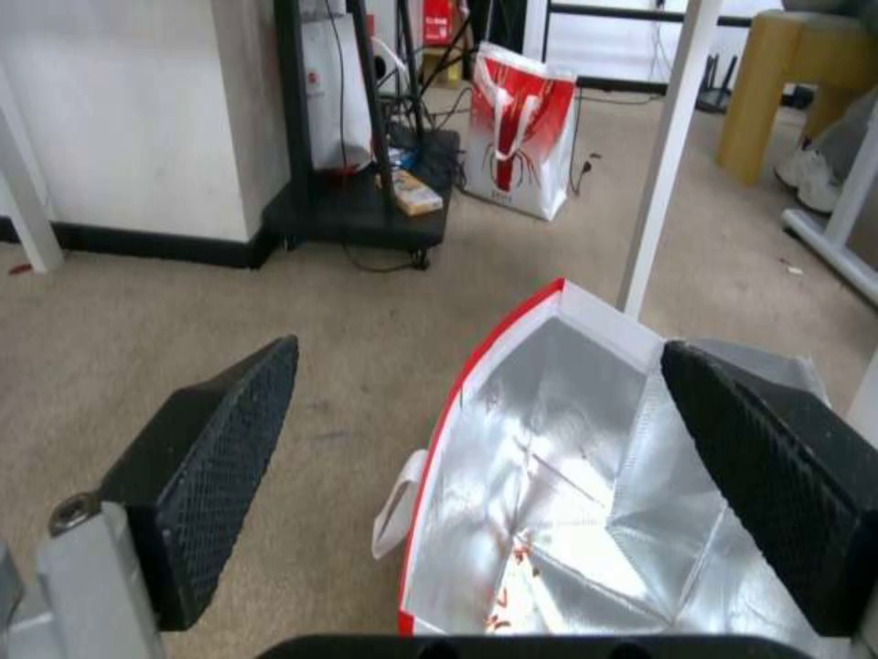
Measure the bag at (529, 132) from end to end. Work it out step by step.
Real size: about 28.7 cm
Edges: (469, 126), (571, 137)
Apparent size = sqrt((571 - 469)^2 + (137 - 126)^2) = 103 px
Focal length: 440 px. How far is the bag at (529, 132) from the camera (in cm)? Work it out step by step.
Depth = focal length * real size / apparent size = 440 * 28.7 / 103 = 122.6 cm
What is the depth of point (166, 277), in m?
0.96
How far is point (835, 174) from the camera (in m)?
1.44
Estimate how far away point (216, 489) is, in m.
0.08
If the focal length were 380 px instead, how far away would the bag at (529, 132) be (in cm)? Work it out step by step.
Depth = focal length * real size / apparent size = 380 * 28.7 / 103 = 105.9 cm
